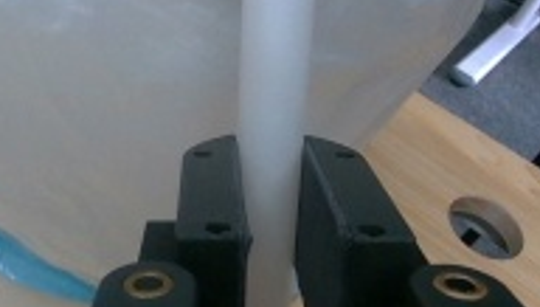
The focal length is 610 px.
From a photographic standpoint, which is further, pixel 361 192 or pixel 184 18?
pixel 184 18

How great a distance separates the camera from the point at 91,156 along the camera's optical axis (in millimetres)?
134

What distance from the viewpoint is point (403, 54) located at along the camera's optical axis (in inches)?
5.79

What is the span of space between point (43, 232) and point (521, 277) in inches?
12.32

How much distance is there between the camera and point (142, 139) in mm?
132

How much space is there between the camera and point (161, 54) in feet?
0.383

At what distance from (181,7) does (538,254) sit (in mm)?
354

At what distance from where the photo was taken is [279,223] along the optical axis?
0.333ft

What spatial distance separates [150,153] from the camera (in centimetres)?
13.6

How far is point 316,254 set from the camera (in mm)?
90

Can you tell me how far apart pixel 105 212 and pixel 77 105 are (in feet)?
0.132

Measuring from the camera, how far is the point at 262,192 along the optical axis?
99 mm

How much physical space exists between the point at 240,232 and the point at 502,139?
150.1 centimetres

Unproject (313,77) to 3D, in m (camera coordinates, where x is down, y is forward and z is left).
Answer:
(-0.017, 0.136, -0.009)

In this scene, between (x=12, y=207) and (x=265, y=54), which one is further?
(x=12, y=207)

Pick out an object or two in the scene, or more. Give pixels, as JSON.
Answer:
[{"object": "clear plastic bag", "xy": [32, 35]}]

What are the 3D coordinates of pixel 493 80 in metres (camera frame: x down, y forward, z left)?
(-0.188, 1.636, -0.568)
